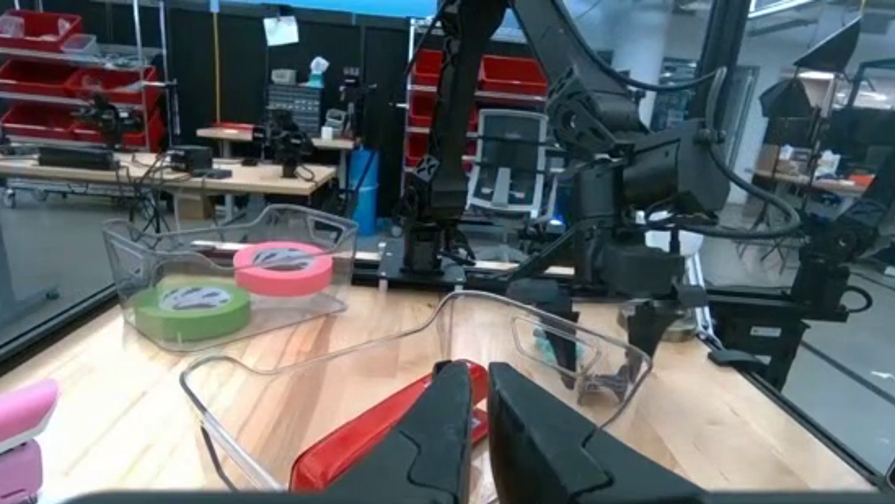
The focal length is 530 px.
Could you tell me whether the green tape roll at pixel (191, 310) would fit into a gap 10 centimeters wide?

yes

Tell me the distance from the viewpoint to the green tape roll at pixel (191, 310). Give it in centimetres. Tell me briefly.

It's roughly 54.7 centimeters from the lens.

